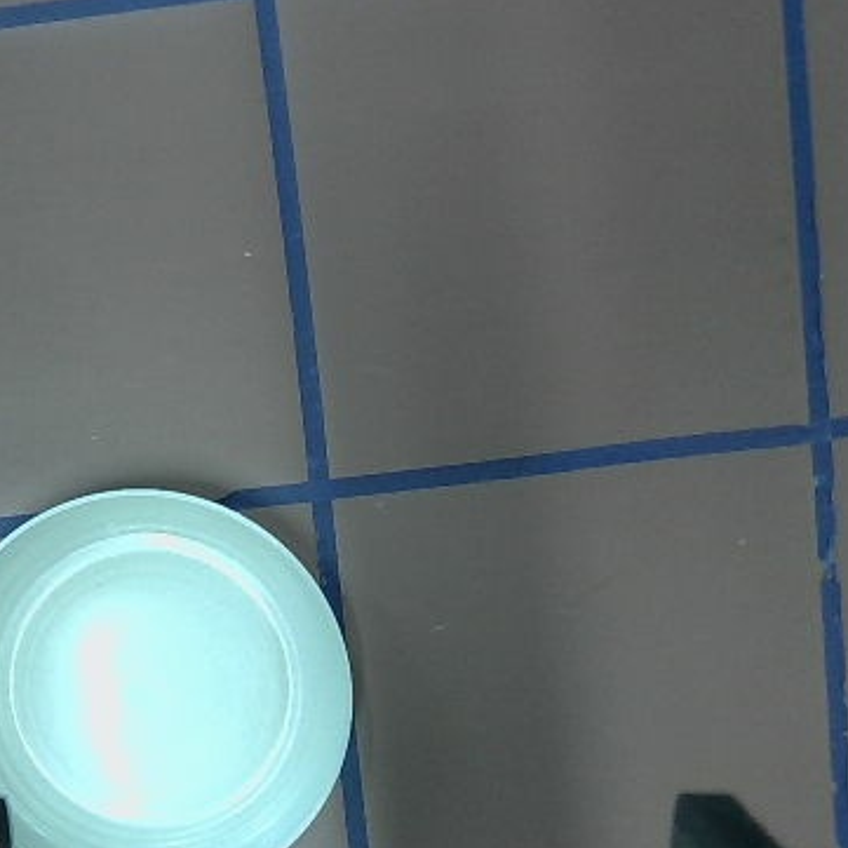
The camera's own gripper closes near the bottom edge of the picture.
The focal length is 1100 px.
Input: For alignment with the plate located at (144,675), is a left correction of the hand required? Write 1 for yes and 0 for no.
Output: 1
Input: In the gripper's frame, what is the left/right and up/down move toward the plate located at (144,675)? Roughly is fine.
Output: 0.08 meters to the left, 0.10 meters down
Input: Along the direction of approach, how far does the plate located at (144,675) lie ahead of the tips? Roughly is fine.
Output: 0.36 meters
